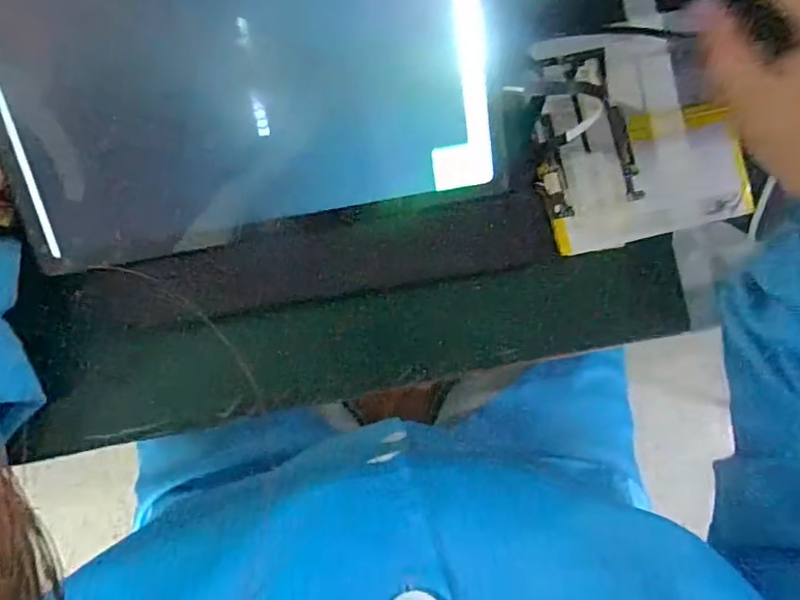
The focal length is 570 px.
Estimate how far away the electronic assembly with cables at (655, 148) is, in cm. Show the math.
Edges: (538, 178), (750, 180)
Real size ≈ 12.6 cm
Apparent size = √((750 − 538)² + (180 − 178)²) = 212 px
Depth = focal length × real size / apparent size = 570 × 12.6 / 212 = 33.9 cm
